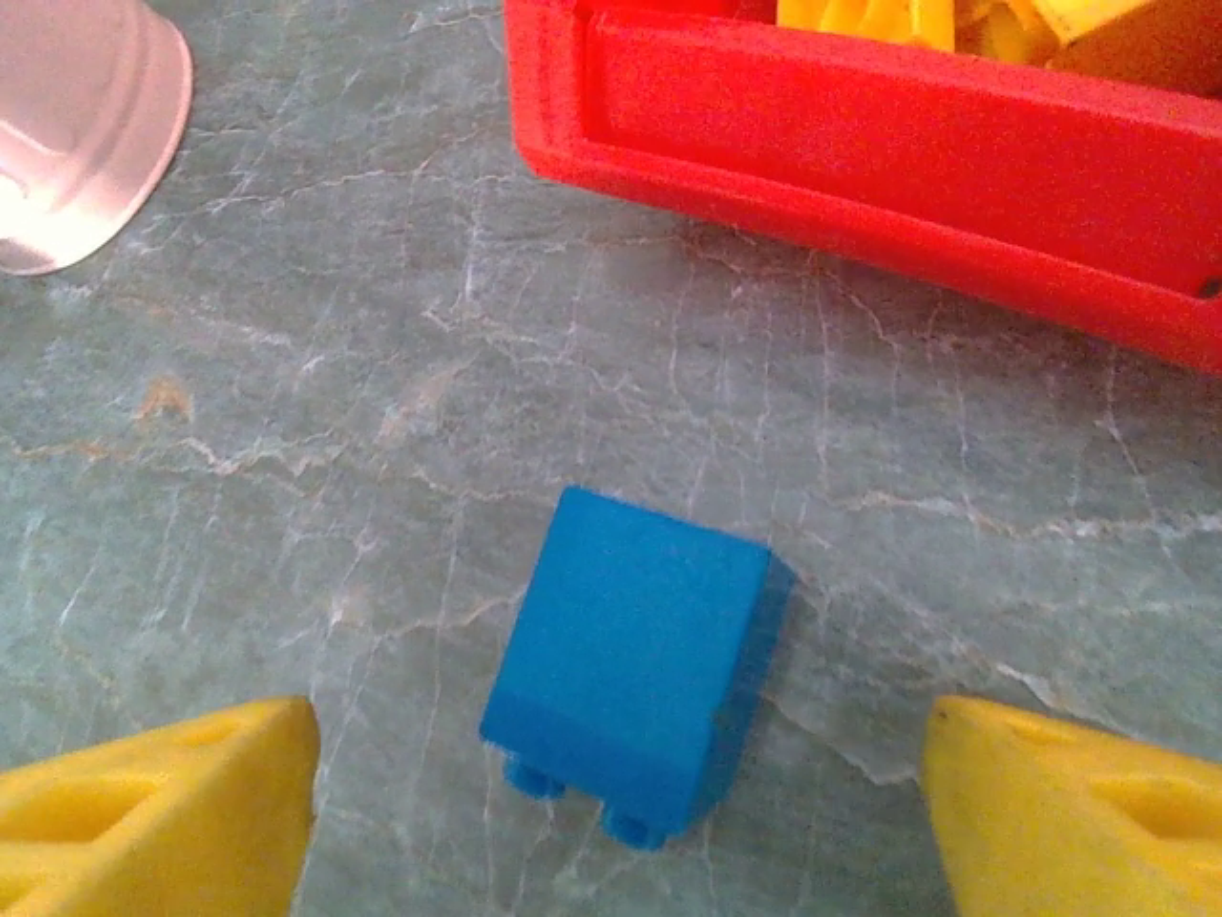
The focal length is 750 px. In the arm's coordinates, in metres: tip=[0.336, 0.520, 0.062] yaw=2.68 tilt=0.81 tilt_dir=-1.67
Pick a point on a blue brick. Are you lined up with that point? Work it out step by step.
Blue brick: at (640, 679)
Spot straight below the gripper: (632, 730)
Error right in the picture ≈ 0.001 m
Error up in the picture ≈ 0.007 m
Picture right, in the arm's axes = (cos(yaw), sin(yaw)) = (cos(2.68), sin(2.68)) = (-0.895, 0.445)
Picture up, in the arm's axes = (-sin(yaw), cos(yaw)) = (-0.445, -0.895)
Move = error right · picture right + error up · picture up = 0.001 · (-0.895, 0.445) + 0.007 · (-0.445, -0.895) = (-0.004, -0.006) m
Target = tip + move = (0.336, 0.520) + (-0.004, -0.006) = (0.332, 0.514) m
Distance to move = √((-0.004)² + (-0.006)²) = 0.007 m
Lined up (within 0.02 m)? 0.007 < 0.02, so yes
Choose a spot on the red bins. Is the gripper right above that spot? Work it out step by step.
Red bins: at (860, 134)
Spot straight below the gripper: (632, 730)
Error right in the picture ≈ 0.036 m
Error up in the picture ≈ 0.076 m
Picture right, in the arm's axes = (cos(yaw), sin(yaw)) = (cos(2.68), sin(2.68)) = (-0.895, 0.445)
Picture up, in the arm's axes = (-sin(yaw), cos(yaw)) = (-0.445, -0.895)
Move = error right · picture right + error up · picture up = 0.036 · (-0.895, 0.445) + 0.076 · (-0.445, -0.895) = (-0.066, -0.052) m
Target = tip + move = (0.336, 0.520) + (-0.066, -0.052) = (0.270, 0.468) m
Distance to move = √((-0.066)² + (-0.052)²) = 0.084 m
Lined up (within 0.02 m)? 0.084 ≥ 0.02, so no
